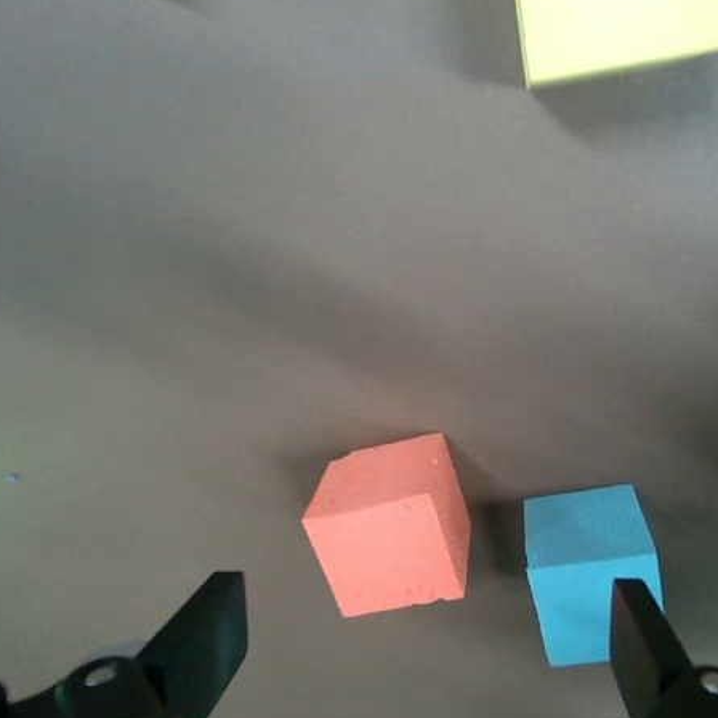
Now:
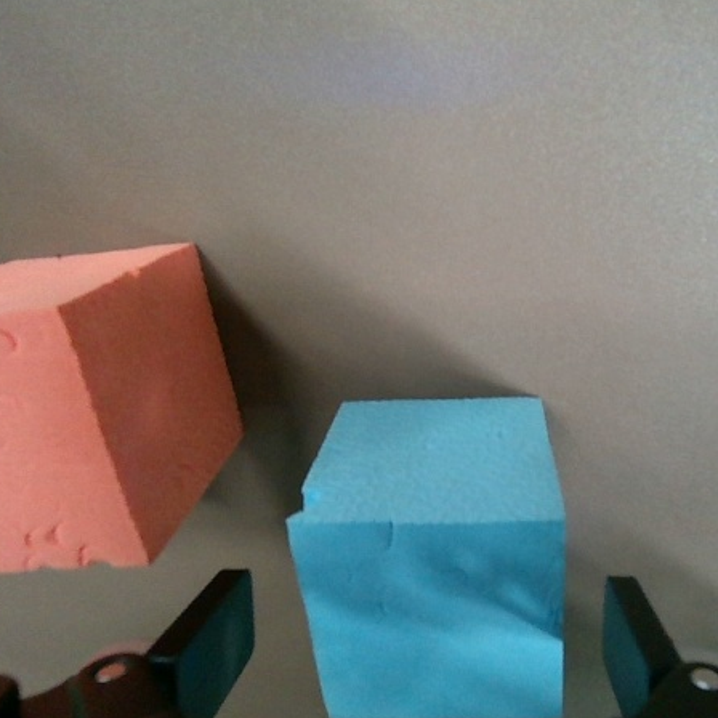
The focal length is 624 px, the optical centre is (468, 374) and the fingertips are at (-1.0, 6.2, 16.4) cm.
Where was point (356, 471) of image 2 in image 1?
[548, 540]
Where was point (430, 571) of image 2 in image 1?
[594, 587]
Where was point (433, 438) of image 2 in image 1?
[580, 516]
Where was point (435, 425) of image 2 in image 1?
[579, 508]
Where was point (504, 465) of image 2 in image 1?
[621, 528]
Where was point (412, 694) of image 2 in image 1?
[587, 650]
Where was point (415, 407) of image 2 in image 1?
[565, 498]
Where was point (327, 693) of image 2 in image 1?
[549, 653]
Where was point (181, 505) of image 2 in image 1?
[464, 567]
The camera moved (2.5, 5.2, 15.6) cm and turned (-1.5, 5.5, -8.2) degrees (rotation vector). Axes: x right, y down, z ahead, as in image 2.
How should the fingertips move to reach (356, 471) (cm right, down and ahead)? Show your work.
Same point in image 1: (548, 540)
Lens distortion: small
Without the rotation = (548, 540) rotated by (1.5, -5.5, 8.2) degrees = (465, 527)
Disparity in x = 465 − 356 = 109 px
Pixels from centre = 465 − 468 = -3 px
Depth = (focal length × move right − pixels from centre × move ahead) ÷ disparity = (624 × 2.5 − (-3) × 15.6) ÷ 109 = (1560 − (-46.8)) ÷ 109 = 1606.8 ÷ 109 = 14.7 cm
Right of the camera = (x − centre x) × depth ÷ focal length = (356 − 468) × 14.7 ÷ 624 = -2.6 cm
Down from the camera = (y − centre y) × depth ÷ focal length = (471 − 374) × 14.7 ÷ 624 = 2.3 cm
Offset = (right, down, depth) − fingertips = (-2.6, 2.3, 14.7) − (-1.0, 6.2, 16.4) = (-1.6, -3.9, -1.7) cm
Would the fingertips close on that exact spot? no
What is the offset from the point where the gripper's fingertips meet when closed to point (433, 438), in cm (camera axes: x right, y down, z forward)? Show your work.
Same point in image 1: (580, 516)
Lens distortion: small
Without the rotation = (580, 516) rotated by (1.5, -5.5, 8.2) degrees = (499, 508)
Disparity in y = 508 − 438 = 70 px
Pixels from centre = 508 − 374 = 134 px
Depth = (focal length × move down − pixels from centre × move ahead) ÷ disparity = (624 × 5.2 − 134 × 15.6) ÷ 70 = (3244.8 − 2090.4) ÷ 70 = 1154.4 ÷ 70 = 16.5 cm
Right of the camera = (x − centre x) × depth ÷ focal length = (433 − 468) × 16.5 ÷ 624 = -0.9 cm
Down from the camera = (y − centre y) × depth ÷ focal length = (438 − 374) × 16.5 ÷ 624 = 1.7 cm
Offset = (right, down, depth) − fingertips = (-0.9, 1.7, 16.5) − (-1.0, 6.2, 16.4) = (0.1, -4.5, 0.1) cm
Would the fingertips close on that exact spot? no
